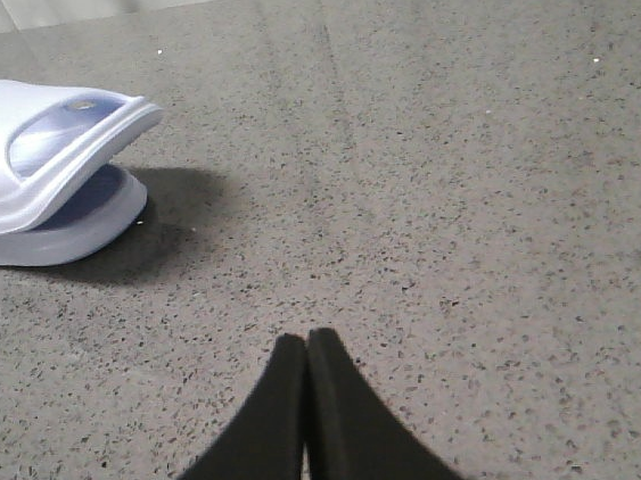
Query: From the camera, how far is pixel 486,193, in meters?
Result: 0.274
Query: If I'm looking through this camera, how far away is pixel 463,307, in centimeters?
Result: 22.8
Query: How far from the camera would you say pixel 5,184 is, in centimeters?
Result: 24.2
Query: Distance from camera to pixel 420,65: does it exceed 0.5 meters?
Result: No.
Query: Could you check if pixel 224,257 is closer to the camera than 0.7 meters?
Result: Yes.
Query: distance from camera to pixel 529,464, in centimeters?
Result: 17.8
